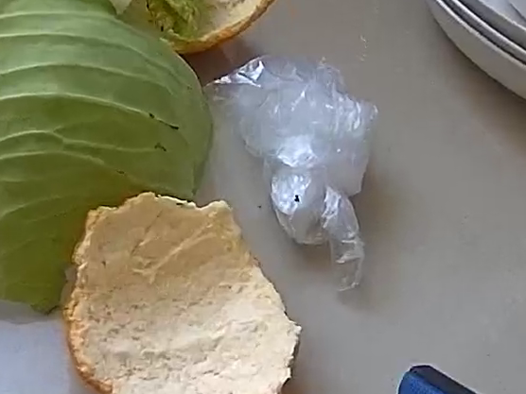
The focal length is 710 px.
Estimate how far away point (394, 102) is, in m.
0.277
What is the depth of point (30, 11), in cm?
19.5
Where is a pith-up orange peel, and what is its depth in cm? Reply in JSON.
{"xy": [185, 336], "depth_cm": 19.0}
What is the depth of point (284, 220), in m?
0.212
